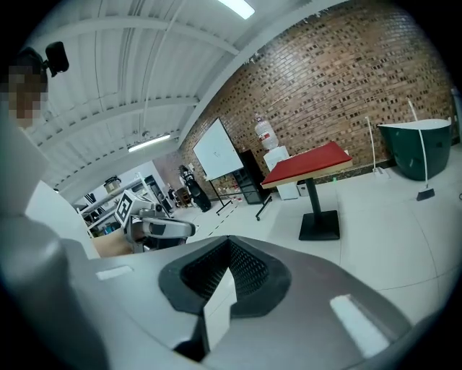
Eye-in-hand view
Can you tell how far the table at column 310, row 164 is from the camera in m? No need to be exact.
Answer:
0.7 m
Measure how far the surface at column 191, row 107 and the table at column 310, row 164 are from each other. [m] No need to be exact.
Answer:
3.3 m
From the camera's point of view, is the surface at column 262, row 126 or the surface at column 198, row 171 farther away?
Answer:
The surface at column 198, row 171
Which one is closer up, the surface at column 205, row 99 or the surface at column 244, row 219?
Answer:
The surface at column 244, row 219
What's the camera's distance to the surface at column 146, row 172 in m? No need to be exact.
Answer:
4.4 m
